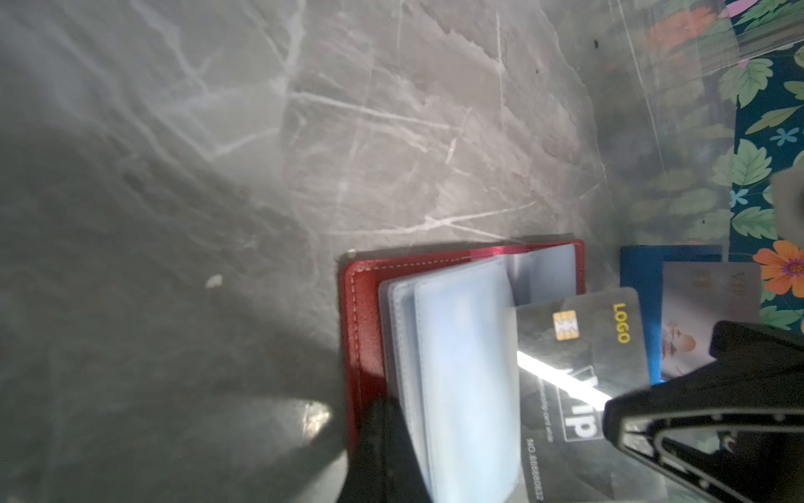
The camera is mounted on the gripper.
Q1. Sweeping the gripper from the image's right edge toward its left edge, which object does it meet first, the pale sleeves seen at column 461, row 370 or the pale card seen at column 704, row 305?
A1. the pale card

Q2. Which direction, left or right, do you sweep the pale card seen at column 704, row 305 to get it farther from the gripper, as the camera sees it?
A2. right

